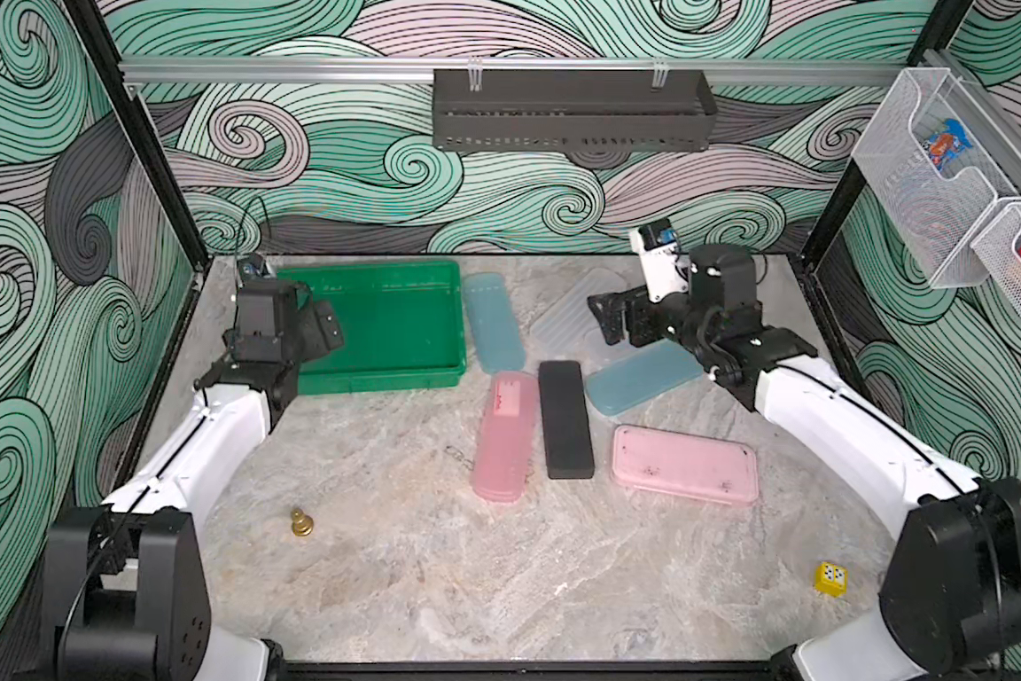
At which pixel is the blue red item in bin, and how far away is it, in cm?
(940, 145), 85.7 cm
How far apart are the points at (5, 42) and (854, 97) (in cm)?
119.2
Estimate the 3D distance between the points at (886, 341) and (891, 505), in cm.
69.2
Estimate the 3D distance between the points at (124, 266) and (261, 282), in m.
0.463
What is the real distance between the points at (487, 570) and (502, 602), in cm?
4.4
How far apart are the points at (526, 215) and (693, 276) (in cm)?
57.4
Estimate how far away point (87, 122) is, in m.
0.934
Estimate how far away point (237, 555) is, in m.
0.878
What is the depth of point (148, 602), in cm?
43.1
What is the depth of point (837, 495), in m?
0.927
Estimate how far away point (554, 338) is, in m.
1.089
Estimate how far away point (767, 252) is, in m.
1.265
